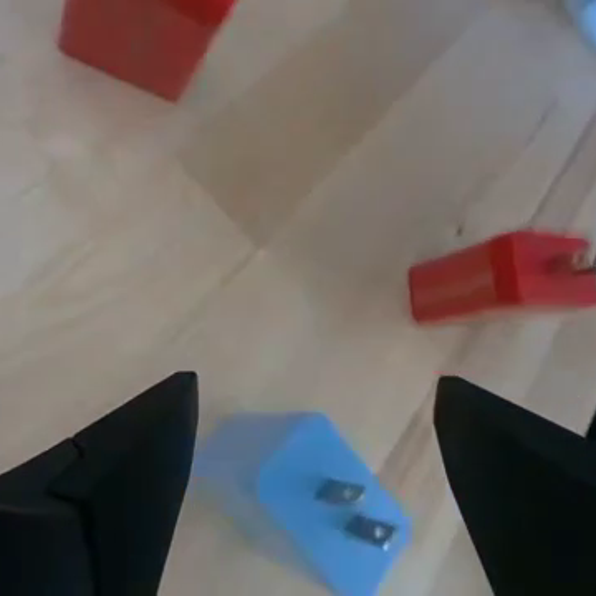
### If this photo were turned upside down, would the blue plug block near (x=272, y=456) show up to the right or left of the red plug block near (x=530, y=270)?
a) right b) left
a

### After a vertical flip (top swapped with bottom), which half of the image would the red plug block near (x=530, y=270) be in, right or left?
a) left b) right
b

